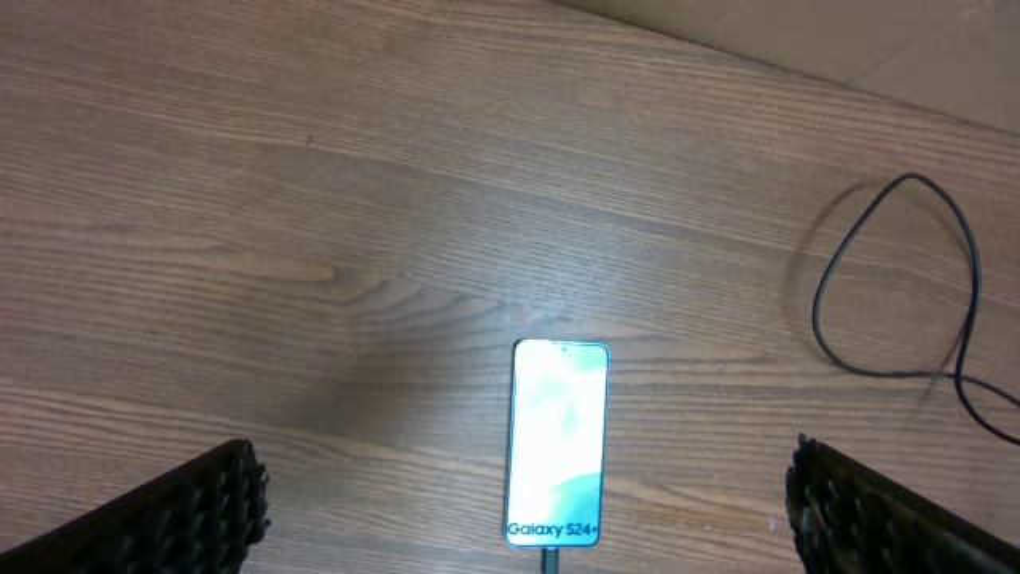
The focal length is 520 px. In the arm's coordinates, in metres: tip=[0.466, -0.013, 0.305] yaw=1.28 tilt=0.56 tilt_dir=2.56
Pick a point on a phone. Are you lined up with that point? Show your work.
Phone: at (561, 367)
Where the gripper would land: (438, 361)
Error right in the image ~ 0.095 m
Error up in the image ~ -0.003 m
Image right, in the arm's axes = (cos(yaw), sin(yaw)) = (cos(1.28), sin(1.28)) = (0.287, 0.958)
Image up, in the arm's axes = (-sin(yaw), cos(yaw)) = (-0.958, 0.287)
Move = error right * image right + error up * image up = 0.095 * (0.287, 0.958) + (-0.003) * (-0.958, 0.287) = (0.030, 0.090) m
Target = tip + move = (0.466, -0.013) + (0.030, 0.090) = (0.496, 0.077) m
Distance to move = sqrt(0.030**2 + 0.090**2) = 0.095 m
Lined up (within 0.02 m)? 0.095 >= 0.02, so no
